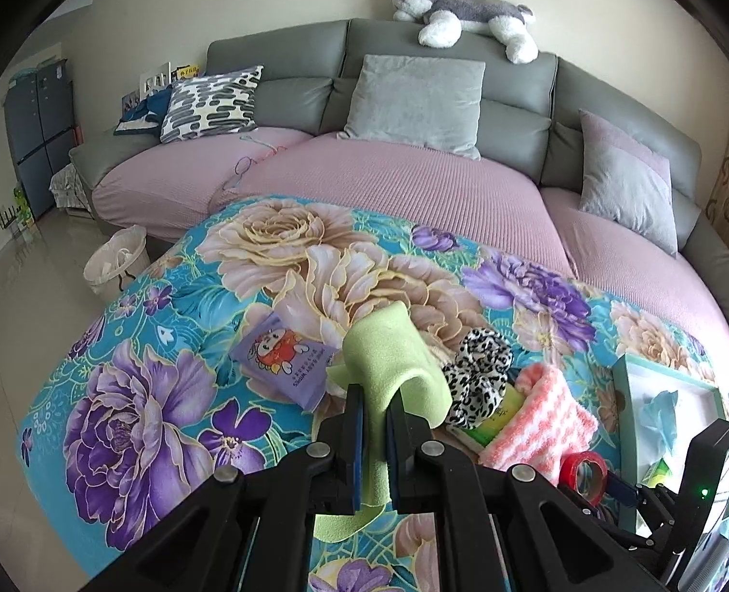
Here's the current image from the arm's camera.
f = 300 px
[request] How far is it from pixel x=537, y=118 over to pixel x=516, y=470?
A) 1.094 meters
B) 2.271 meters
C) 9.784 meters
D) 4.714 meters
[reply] A
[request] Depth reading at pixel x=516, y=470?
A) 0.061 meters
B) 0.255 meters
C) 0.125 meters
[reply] A
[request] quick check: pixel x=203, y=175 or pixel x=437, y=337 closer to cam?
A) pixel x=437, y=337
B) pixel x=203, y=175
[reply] A
